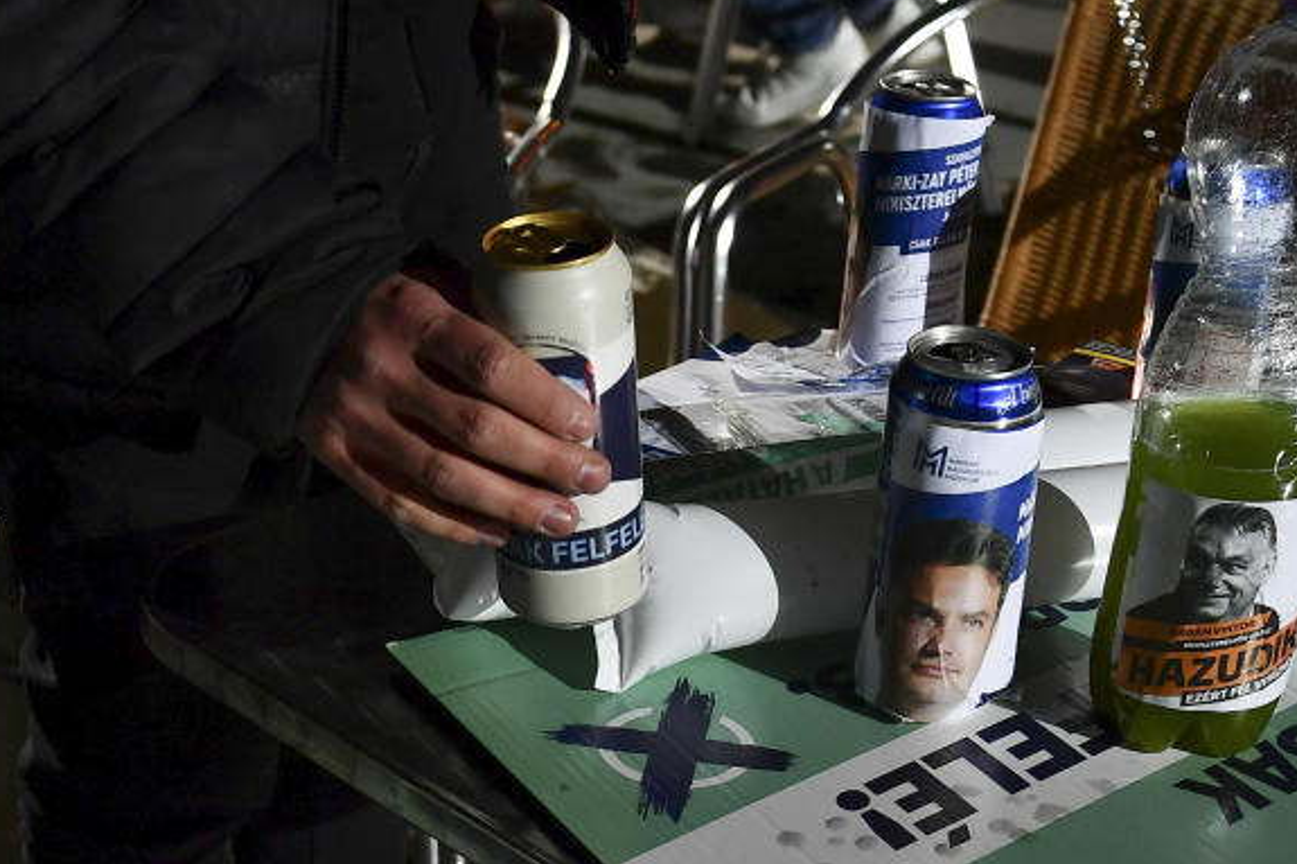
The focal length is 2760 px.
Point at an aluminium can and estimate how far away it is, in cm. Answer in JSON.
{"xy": [601, 364], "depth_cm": 114.1}
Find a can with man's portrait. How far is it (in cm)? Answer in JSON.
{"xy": [950, 526], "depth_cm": 115.5}
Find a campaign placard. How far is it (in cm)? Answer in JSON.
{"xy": [1056, 813], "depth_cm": 115.9}
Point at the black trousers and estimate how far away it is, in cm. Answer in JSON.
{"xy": [174, 810], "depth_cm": 150.0}
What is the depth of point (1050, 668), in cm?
125.7
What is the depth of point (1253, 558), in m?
1.14
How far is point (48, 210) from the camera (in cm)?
122.0
